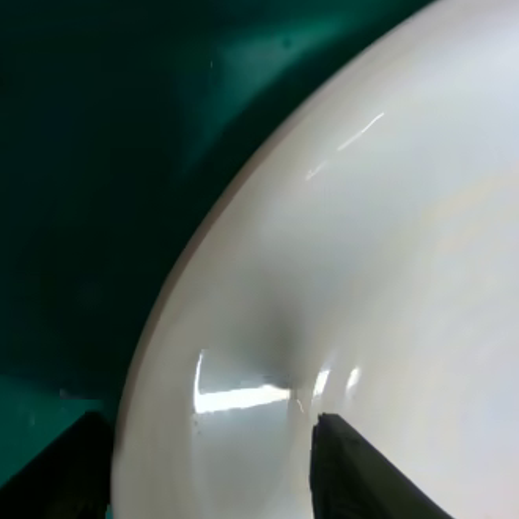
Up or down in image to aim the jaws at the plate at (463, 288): up
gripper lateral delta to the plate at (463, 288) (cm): right 5.0
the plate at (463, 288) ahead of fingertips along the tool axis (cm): 1.6
